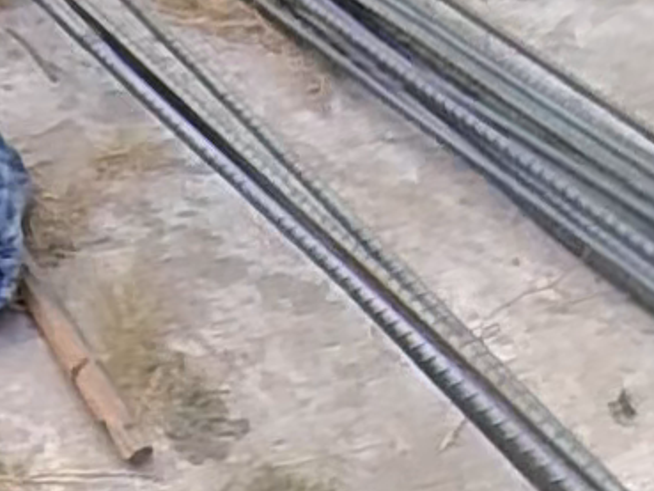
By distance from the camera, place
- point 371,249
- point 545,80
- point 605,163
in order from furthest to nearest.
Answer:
point 545,80
point 605,163
point 371,249

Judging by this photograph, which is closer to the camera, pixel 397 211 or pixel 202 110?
pixel 202 110

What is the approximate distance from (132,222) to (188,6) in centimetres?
32.7

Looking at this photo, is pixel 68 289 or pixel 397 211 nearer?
pixel 68 289

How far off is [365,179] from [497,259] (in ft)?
0.432

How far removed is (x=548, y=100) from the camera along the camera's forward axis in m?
1.006

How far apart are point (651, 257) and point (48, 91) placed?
57.8 cm

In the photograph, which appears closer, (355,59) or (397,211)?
(397,211)

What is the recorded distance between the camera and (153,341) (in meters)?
0.806

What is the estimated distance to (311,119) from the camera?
1.008 metres

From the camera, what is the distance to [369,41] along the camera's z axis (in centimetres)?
109.7

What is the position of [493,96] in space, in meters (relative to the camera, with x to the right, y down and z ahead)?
(0.145, -0.130, 1.021)

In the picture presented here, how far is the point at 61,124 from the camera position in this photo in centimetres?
99.1

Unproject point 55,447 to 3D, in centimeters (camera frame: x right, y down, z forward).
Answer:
(-17.5, 13.1, 73.4)

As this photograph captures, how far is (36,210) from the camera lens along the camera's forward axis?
35.54 inches

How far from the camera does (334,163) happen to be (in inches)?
38.16

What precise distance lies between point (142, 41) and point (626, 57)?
0.507 metres

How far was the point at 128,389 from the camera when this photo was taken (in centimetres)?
77.0

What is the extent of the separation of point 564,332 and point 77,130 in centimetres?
44.4

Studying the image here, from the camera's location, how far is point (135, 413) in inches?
29.71

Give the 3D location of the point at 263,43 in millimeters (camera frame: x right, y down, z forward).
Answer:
(-61, -194, 1104)

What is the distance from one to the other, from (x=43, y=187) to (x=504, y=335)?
0.390m

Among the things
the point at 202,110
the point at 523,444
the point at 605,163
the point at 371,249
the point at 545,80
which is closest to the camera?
the point at 523,444
